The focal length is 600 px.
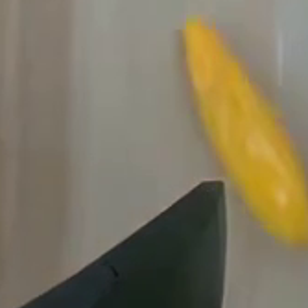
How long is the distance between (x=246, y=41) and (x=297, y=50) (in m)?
0.014

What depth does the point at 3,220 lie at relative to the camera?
6.59 inches

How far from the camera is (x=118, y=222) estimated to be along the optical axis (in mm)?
164

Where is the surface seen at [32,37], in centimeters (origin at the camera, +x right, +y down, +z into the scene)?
(-3.1, -3.1, 16.4)

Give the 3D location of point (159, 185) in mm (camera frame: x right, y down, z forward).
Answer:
(2, 8, 162)

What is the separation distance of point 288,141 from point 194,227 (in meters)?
0.074

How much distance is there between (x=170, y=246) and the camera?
0.080 meters

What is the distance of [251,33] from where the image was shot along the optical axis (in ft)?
0.516

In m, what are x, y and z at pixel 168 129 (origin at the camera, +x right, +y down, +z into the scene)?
(0.004, -0.006, 0.161)

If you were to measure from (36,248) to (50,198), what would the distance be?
0.52 inches

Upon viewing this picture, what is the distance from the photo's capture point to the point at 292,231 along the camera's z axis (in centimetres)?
14.8

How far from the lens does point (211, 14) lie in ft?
0.519

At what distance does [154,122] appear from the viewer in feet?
0.530

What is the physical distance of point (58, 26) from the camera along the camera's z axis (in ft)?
0.535

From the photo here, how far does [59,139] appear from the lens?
16.5 cm

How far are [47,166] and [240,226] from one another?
0.174 ft

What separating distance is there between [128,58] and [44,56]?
0.070 ft

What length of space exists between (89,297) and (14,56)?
0.358ft
